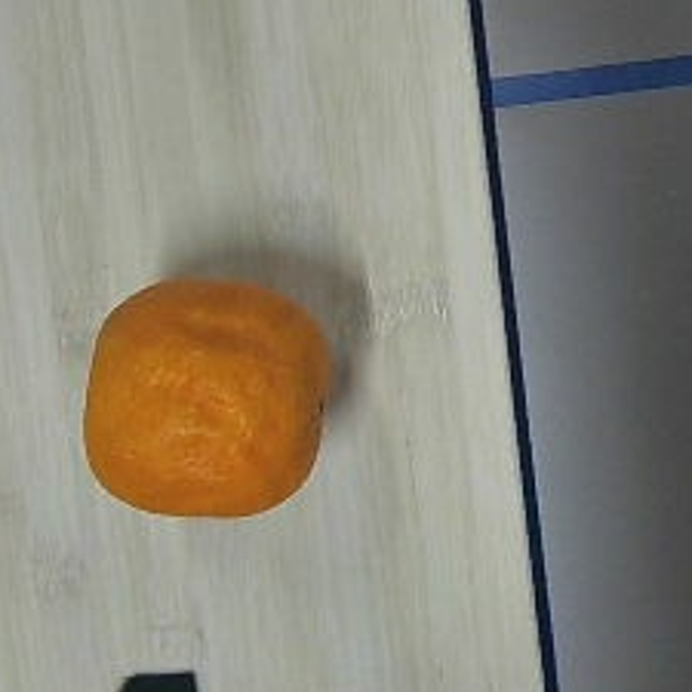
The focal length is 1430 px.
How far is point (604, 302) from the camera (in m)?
0.487
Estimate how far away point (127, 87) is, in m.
0.475
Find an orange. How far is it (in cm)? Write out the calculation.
Position in the image: (213, 373)
Edges: (190, 514), (223, 280)
Size in pixels = √((223 − 190)² + (514 − 280)²) = 236 px
Physical size ≈ 7.1 cm
Depth = focal length × physical size ÷ size in pixels = 1430 × 7.1 ÷ 236 = 43.0 cm
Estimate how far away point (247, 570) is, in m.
0.491
